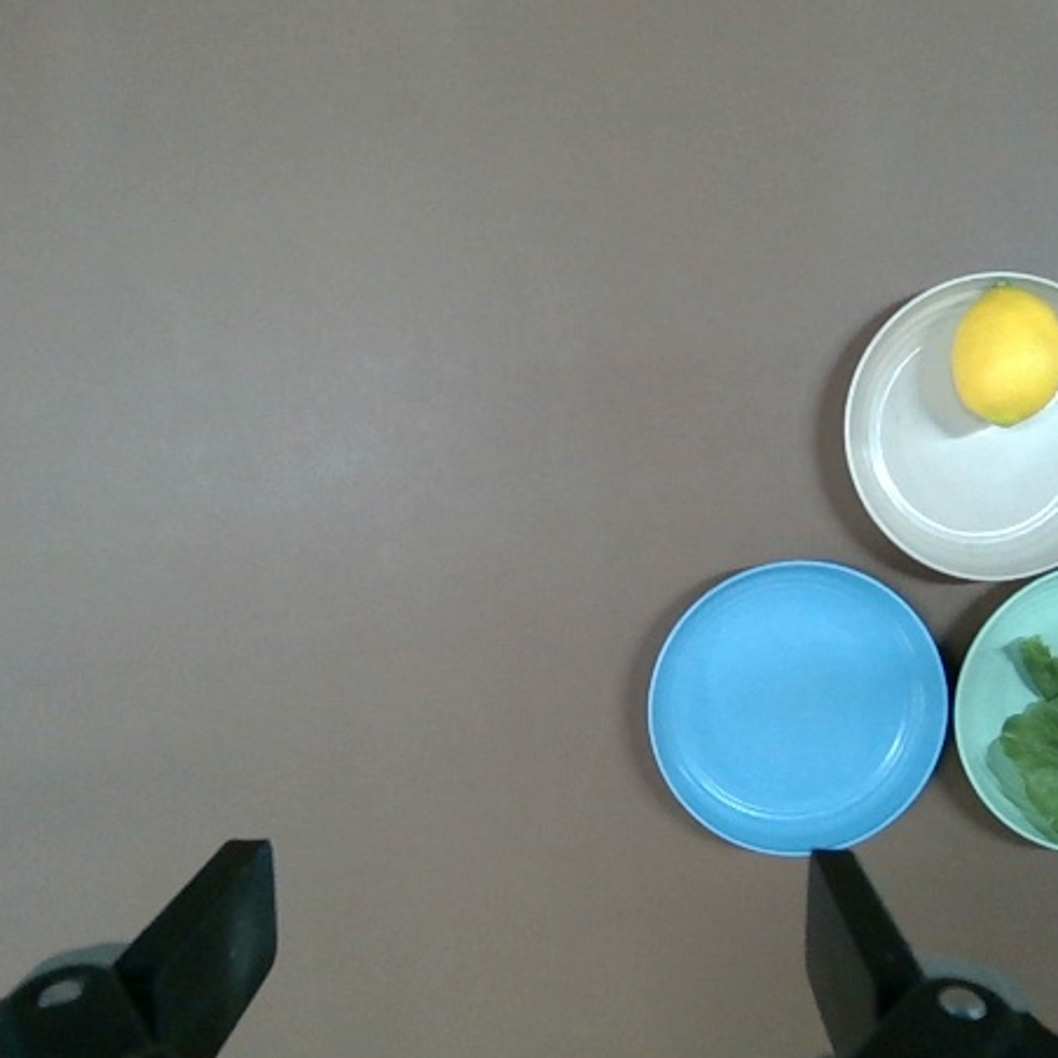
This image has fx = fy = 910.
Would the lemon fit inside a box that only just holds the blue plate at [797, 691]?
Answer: Yes
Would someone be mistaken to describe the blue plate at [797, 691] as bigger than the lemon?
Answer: No
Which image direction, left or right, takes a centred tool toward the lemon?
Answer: Right
